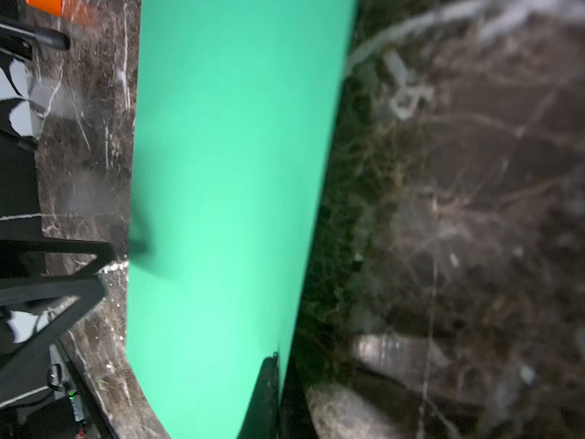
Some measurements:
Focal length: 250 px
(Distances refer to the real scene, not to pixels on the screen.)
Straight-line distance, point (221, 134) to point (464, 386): 0.125 m.
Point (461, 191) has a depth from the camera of 0.072 m.
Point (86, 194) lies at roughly 0.272 m from the camera.
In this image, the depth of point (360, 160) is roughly 0.087 m.
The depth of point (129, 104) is 0.186 m.
